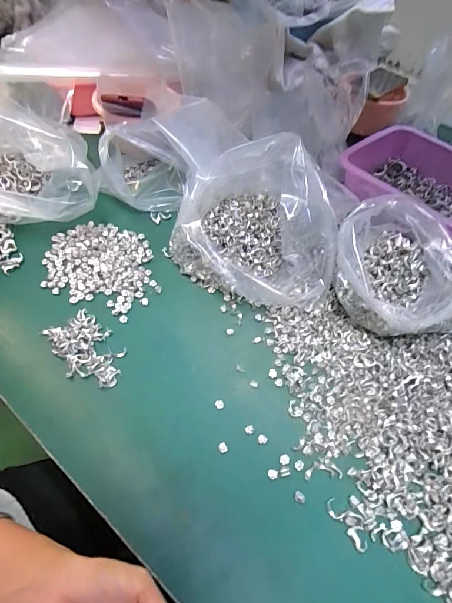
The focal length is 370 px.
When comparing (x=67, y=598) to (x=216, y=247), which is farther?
(x=216, y=247)

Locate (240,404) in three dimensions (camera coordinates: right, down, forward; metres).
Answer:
(0.016, 0.113, 0.403)

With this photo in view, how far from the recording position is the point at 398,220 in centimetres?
44.3

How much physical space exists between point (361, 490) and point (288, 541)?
0.09 meters

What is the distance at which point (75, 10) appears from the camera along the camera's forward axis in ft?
2.43

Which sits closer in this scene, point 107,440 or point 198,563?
point 198,563

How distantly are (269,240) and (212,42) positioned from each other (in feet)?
1.64

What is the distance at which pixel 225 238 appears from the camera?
1.625 feet

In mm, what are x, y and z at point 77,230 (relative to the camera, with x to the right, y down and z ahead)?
(-216, -104, 534)

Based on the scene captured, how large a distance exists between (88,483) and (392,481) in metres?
0.29

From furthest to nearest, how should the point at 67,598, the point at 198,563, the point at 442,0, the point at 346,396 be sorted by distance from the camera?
the point at 442,0
the point at 346,396
the point at 198,563
the point at 67,598

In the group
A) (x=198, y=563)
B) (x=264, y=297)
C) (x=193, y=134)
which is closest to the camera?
(x=198, y=563)

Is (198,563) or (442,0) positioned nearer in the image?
(198,563)

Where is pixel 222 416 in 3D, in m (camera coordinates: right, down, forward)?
(-0.004, 0.123, 0.394)

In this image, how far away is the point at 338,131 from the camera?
619 millimetres

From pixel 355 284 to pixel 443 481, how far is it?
0.22 m

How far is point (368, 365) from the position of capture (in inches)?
16.75

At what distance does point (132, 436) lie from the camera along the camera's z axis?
37.3 centimetres

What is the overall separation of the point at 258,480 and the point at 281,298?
9.05 inches

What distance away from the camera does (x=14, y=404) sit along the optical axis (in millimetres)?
379

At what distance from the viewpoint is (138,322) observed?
0.46 meters

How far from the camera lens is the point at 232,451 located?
370mm

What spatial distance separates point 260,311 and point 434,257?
0.707 ft
